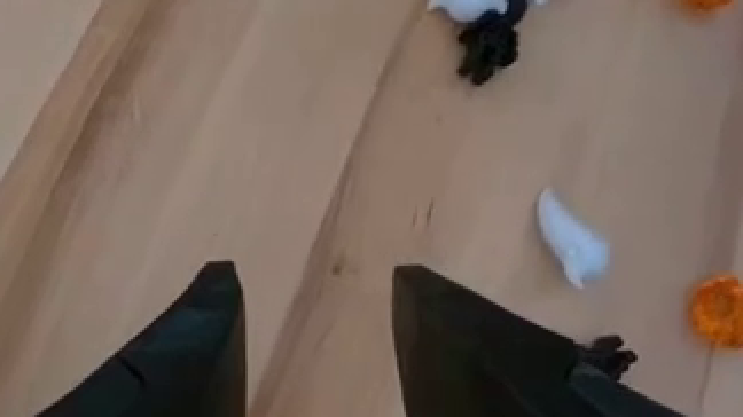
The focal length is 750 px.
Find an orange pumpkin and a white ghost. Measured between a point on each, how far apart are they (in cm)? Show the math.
Orange pumpkin: pixel (728, 310), depth ~ 24.2 cm
White ghost: pixel (579, 248), depth ~ 23.7 cm
Gap across the image ~ 5.6 cm
Depth gap = 24.2 - 23.7 = 0.5 cm
Total distance = sqrt(gap across the image**2 + depth gap**2) = sqrt(5.6**2 + 0.5**2) = 5.6 cm
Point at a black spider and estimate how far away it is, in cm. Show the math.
Position in the image: (487, 35)
Edges: (459, 71), (523, 14)
Size in the image = sqrt((523 - 459)**2 + (71 - 14)**2) = 86 px
Physical size ~ 3.0 cm
Distance = focal length * physical size / size in the image = 750 * 3.0 / 86 = 26.2 cm
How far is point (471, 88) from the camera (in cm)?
25.5
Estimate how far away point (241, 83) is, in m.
0.240
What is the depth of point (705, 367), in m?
0.243
